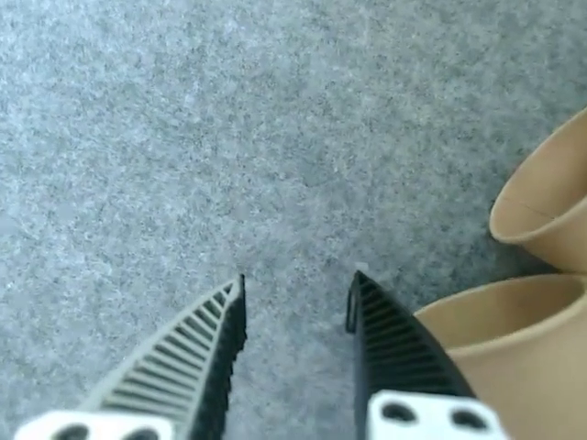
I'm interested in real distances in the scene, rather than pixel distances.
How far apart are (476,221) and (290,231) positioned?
0.275 feet

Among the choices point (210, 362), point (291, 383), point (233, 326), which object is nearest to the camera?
point (210, 362)

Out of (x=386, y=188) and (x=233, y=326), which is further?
(x=386, y=188)

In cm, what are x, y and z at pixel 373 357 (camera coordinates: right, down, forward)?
(1.8, 3.0, 9.2)

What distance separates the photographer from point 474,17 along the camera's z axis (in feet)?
0.661

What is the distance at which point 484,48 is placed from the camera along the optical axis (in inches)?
7.83

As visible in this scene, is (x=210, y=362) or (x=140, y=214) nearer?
(x=210, y=362)

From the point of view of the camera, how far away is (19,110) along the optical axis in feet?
0.637

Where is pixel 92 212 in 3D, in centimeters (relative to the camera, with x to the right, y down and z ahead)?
(-9.0, -0.4, 18.7)

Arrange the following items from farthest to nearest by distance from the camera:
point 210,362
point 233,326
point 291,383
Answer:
point 291,383
point 233,326
point 210,362

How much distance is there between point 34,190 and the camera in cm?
18.9

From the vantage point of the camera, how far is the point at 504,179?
7.46 inches

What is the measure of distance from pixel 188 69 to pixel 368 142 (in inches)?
3.61

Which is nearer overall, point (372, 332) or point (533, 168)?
point (372, 332)

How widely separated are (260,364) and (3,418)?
113mm

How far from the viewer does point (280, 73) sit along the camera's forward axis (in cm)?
19.7

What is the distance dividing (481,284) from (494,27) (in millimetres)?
124

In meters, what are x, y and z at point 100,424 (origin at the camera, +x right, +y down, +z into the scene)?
(-0.032, 0.034, 0.070)

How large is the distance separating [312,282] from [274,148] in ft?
0.209

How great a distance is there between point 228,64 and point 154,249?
0.307ft

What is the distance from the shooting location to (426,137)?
193mm

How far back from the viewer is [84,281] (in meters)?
0.183

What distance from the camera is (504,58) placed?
0.198m
